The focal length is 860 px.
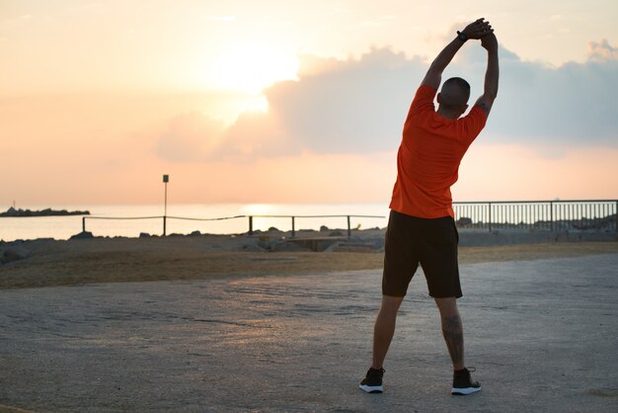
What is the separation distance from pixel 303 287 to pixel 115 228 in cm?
4488

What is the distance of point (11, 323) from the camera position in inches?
341

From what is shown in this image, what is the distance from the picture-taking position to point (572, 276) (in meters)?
14.1

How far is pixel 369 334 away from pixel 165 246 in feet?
66.0

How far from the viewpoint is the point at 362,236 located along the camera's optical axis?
111ft

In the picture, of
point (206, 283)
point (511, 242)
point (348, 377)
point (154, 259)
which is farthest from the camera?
point (511, 242)

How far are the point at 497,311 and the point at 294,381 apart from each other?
4.54 m

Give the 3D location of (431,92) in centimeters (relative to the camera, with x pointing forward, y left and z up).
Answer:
(518, -74, 68)

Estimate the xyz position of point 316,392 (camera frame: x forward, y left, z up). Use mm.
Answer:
(5242, -45, -1129)

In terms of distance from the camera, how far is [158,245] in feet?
91.8

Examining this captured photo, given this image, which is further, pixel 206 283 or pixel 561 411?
pixel 206 283

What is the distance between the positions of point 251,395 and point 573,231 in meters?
27.6

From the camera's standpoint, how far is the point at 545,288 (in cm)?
1234

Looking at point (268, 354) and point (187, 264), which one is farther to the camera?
point (187, 264)

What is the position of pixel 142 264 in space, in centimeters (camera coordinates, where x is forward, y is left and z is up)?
(2016, 388, -135)

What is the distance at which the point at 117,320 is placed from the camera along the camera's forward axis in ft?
29.3

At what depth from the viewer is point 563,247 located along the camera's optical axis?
23828 millimetres

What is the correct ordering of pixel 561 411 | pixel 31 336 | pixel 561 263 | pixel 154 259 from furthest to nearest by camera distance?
1. pixel 154 259
2. pixel 561 263
3. pixel 31 336
4. pixel 561 411

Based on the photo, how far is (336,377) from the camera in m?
5.72

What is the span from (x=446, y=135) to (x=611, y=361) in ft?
7.83

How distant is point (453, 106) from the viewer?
17.0ft

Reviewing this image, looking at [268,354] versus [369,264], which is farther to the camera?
[369,264]

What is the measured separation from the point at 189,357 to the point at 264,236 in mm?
25429
